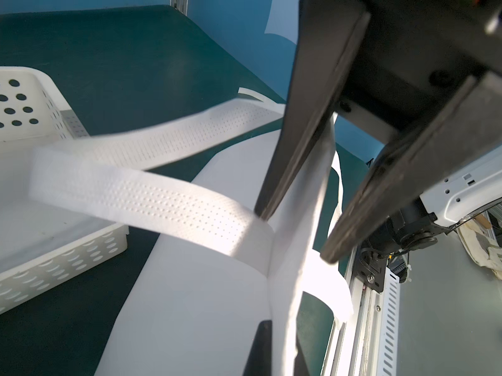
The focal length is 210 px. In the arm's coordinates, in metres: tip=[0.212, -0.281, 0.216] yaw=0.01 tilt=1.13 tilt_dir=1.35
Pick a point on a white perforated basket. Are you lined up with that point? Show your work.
White perforated basket: pixel (44, 243)
Spot straight below the gripper: (281, 319)
Offset right in the picture ≈ -0.185 m
Offset up in the picture ≈ 0.082 m
Picture right, in the arm's axes = (cos(yaw), sin(yaw)) = (cos(0.01), sin(0.01)) = (1.000, 0.010)
Picture up, in the arm's axes = (-sin(yaw), cos(yaw)) = (-0.010, 1.000)
Move = offset right × picture right + offset up × picture up = -0.185 × (1.000, 0.010) + 0.082 × (-0.010, 1.000) = (-0.186, 0.080) m
New position = tip + move = (0.212, -0.281) + (-0.186, 0.080) = (0.026, -0.201) m
Length of the move = √((-0.186)² + 0.080²) = 0.202 m
Lined up (within 0.02 m)? 0.202 ≥ 0.02, so no
